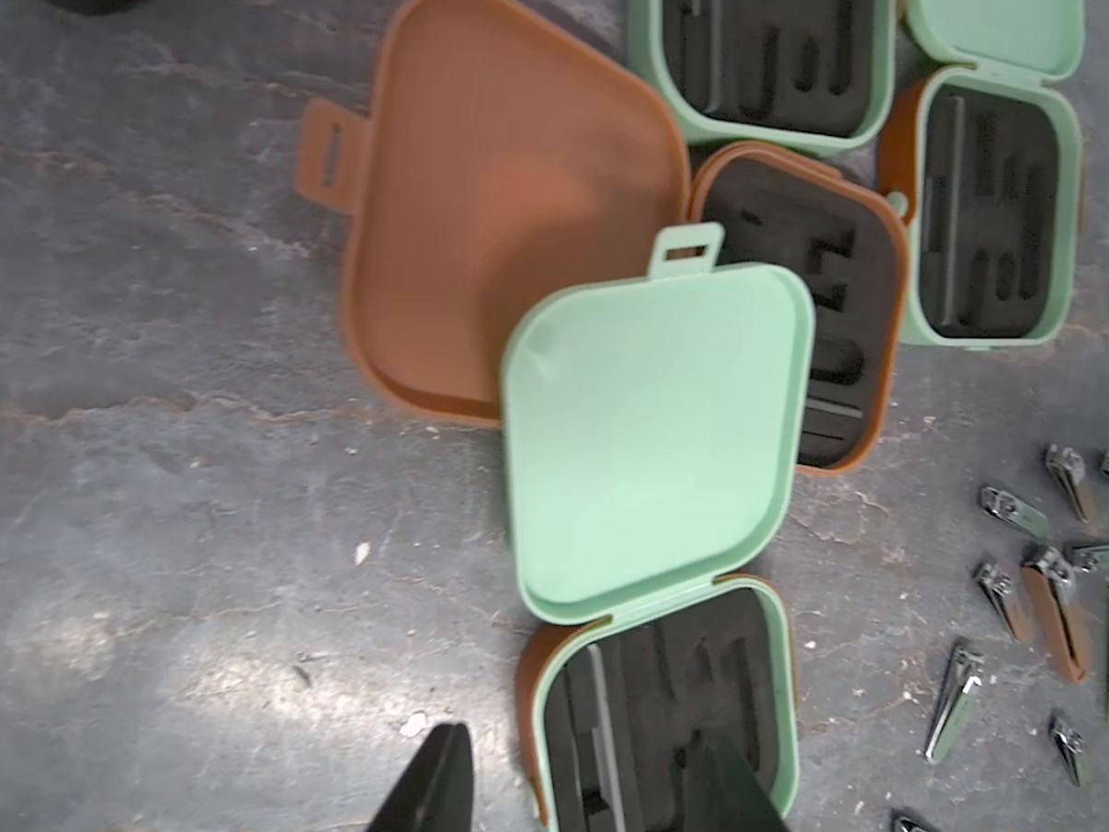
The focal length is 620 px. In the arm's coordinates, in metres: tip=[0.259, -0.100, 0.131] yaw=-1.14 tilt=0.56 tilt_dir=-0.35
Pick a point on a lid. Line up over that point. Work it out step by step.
Lid: at (655, 374)
Spot straight below the gripper: (426, 549)
Gap right in the image ≈ 0.064 m
Gap up in the image ≈ 0.054 m
Image right, in the arm's axes = (cos(yaw), sin(yaw)) = (cos(-1.14), sin(-1.14)) = (0.418, -0.909)
Image up, in the arm's axes = (-sin(yaw), cos(yaw)) = (0.909, 0.418)
Move = gap right * image right + gap up * image up = 0.064 * (0.418, -0.909) + 0.054 * (0.909, 0.418) = (0.076, -0.036) m
Goal = tip + move = (0.259, -0.100) + (0.076, -0.036) = (0.335, -0.136) m
Distance to move = sqrt(0.076^2 + (-0.036)^2) = 0.084 m
Already lined up (within 0.02 m)? 0.084 >= 0.02, so no
